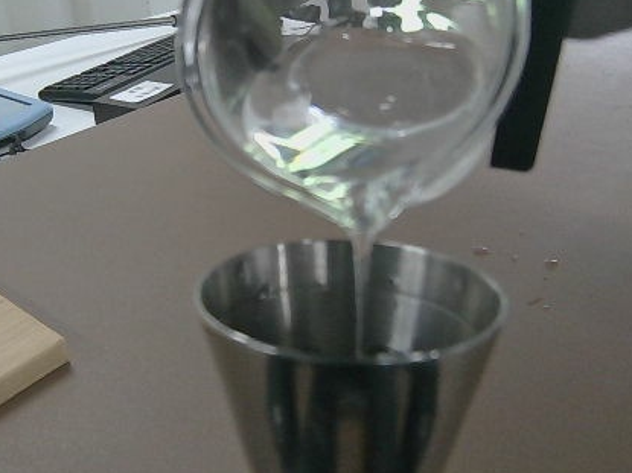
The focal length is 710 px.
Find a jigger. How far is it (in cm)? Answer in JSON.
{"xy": [351, 380], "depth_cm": 8.8}
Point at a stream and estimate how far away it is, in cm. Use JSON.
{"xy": [360, 253], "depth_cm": 12.4}
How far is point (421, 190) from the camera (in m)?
0.105
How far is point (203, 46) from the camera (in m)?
0.109
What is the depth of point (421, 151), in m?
0.103
